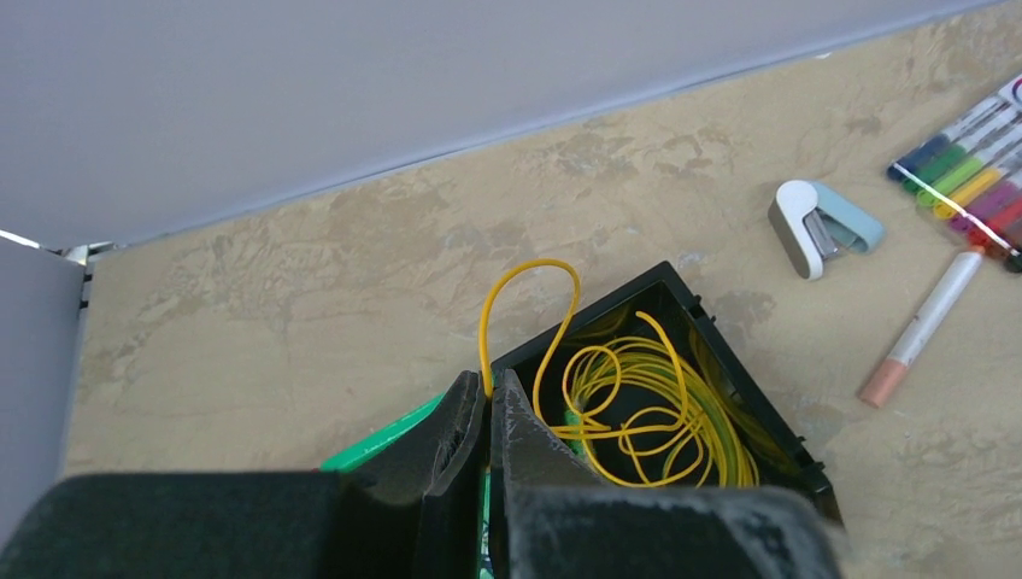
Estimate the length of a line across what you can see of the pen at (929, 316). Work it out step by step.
Real span ≈ 12.3 cm
Edge pixels: (868, 403), (978, 248)
Span in pixels = √((978 − 868)² + (403 − 248)²) = 190 px
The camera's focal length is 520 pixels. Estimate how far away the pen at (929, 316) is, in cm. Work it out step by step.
Depth = focal length × real span ÷ span in pixels = 520 × 12.3 ÷ 190 = 33.7 cm
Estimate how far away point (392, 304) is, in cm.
42.2
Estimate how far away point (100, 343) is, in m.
0.486
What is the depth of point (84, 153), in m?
0.405
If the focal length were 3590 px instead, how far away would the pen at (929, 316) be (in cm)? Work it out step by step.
Depth = focal length × real span ÷ span in pixels = 3590 × 12.3 ÷ 190 = 232.4 cm
